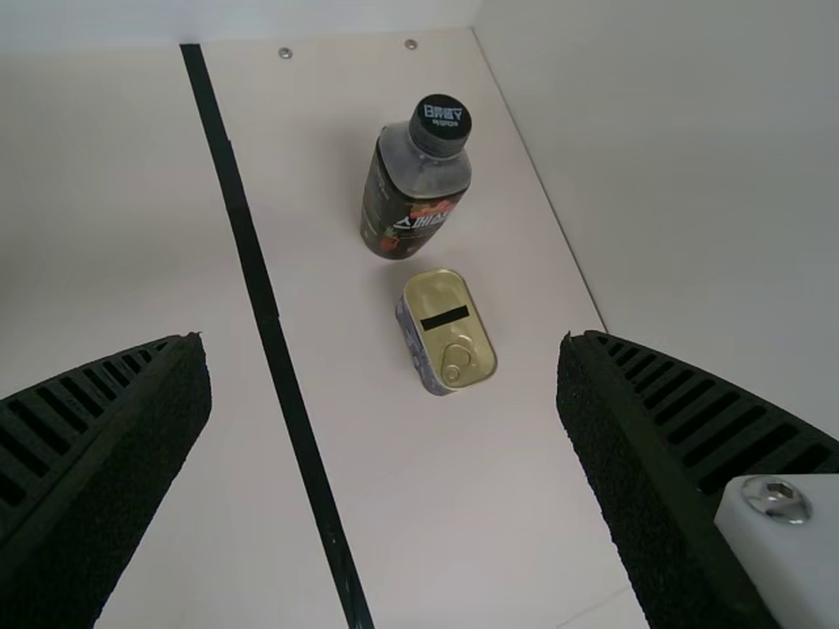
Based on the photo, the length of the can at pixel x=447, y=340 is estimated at 98mm.
